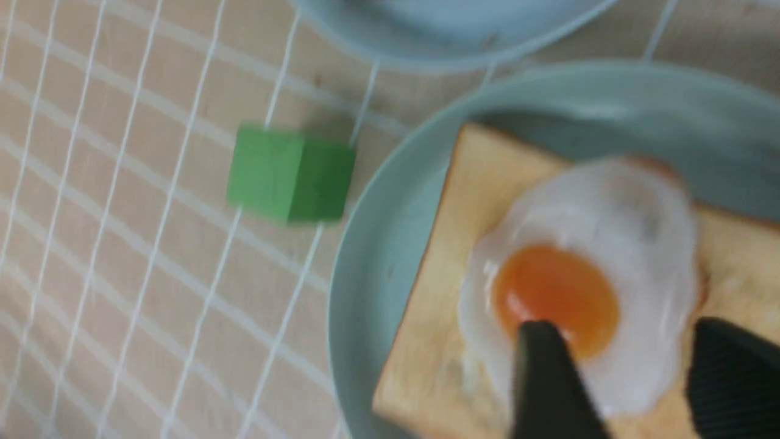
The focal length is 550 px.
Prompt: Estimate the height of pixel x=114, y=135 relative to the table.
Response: 0.0 in

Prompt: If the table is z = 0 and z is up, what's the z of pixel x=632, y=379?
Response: 1.2 in

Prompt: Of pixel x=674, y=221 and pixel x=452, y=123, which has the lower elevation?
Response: pixel x=452, y=123

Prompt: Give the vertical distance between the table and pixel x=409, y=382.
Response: 0.7 in

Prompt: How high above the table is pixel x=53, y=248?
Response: 0.0 in

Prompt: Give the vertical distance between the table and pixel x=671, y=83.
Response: 0.6 in

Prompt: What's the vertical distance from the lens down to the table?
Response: 7.7 in

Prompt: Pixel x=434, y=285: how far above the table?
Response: 0.8 in

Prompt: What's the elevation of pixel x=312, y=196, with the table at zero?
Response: 0.9 in

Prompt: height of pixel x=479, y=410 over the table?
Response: 0.7 in

